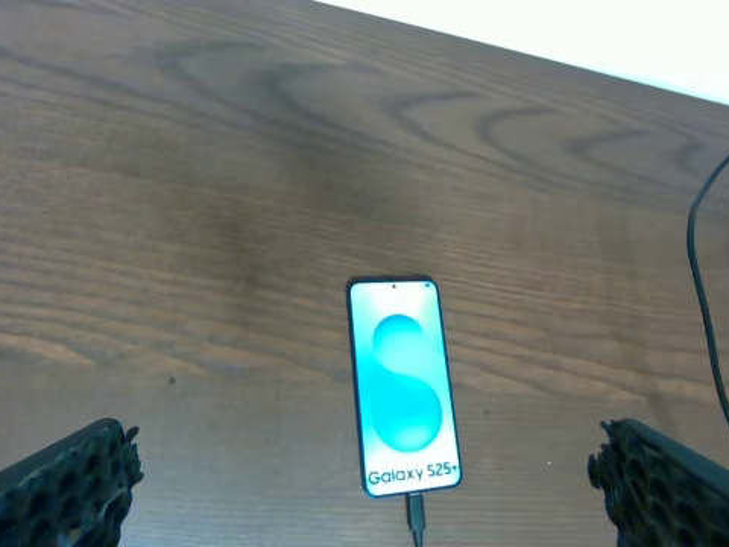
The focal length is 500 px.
<question>Find the depth of pixel (x=193, y=362).</question>
<answer>34.2 centimetres</answer>
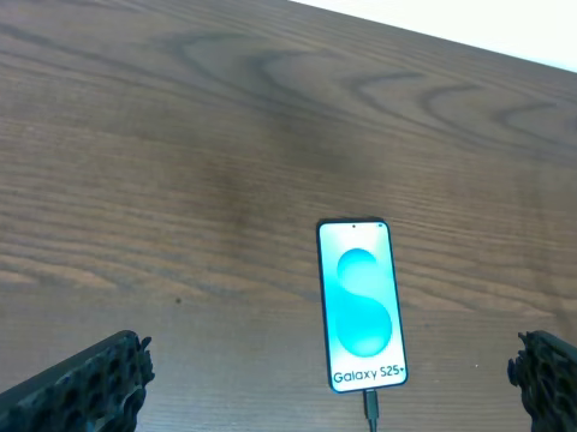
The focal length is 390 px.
<question>Find the depth of pixel (x=106, y=369).</question>
<answer>8.8 centimetres</answer>
